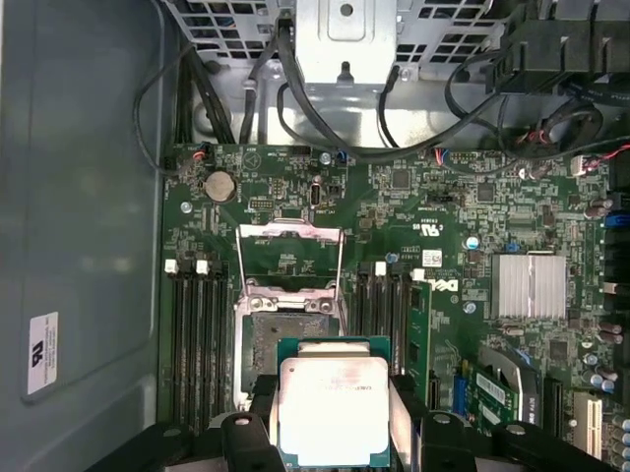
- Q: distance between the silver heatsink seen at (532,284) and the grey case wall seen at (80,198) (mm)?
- 265mm
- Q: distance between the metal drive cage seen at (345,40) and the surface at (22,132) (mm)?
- 141mm
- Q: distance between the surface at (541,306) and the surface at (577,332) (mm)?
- 37mm
